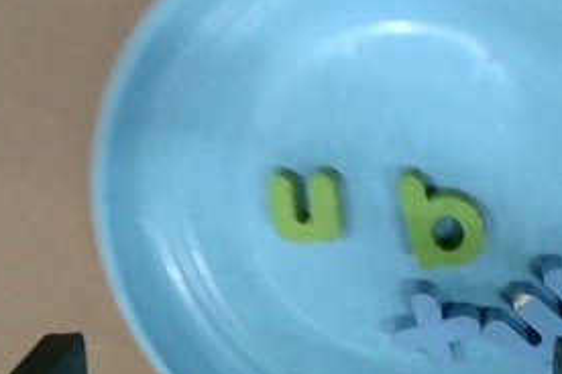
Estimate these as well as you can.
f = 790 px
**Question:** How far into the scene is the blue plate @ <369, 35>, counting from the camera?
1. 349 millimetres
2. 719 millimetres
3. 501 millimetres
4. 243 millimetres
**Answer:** 4

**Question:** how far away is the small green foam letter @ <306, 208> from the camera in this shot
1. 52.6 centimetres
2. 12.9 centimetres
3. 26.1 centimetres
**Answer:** 3

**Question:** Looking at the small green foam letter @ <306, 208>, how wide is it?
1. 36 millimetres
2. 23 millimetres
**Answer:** 2

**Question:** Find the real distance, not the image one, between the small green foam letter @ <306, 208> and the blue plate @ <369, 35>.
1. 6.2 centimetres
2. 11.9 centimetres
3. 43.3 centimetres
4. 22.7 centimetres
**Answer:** 1

